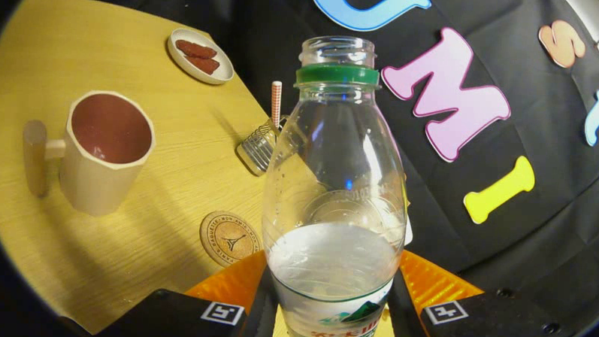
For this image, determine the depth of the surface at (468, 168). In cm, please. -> Maybe 60.8 centimeters.
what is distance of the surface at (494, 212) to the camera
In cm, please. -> That's 61.8 centimeters.
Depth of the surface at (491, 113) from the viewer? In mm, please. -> 538 millimeters.
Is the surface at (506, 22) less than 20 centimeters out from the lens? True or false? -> False
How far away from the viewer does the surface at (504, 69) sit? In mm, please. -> Estimated at 486 millimeters.
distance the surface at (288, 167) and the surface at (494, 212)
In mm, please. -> Roughly 847 millimeters.
